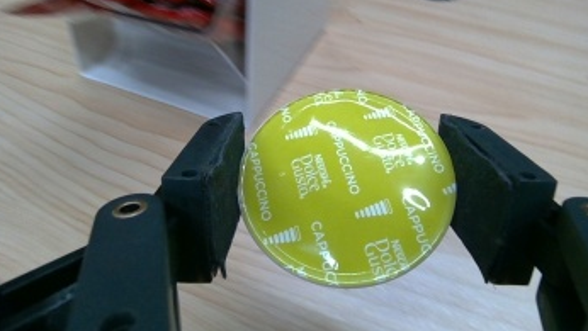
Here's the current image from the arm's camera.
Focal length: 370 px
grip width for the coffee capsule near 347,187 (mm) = 49
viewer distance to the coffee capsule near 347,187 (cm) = 8.2
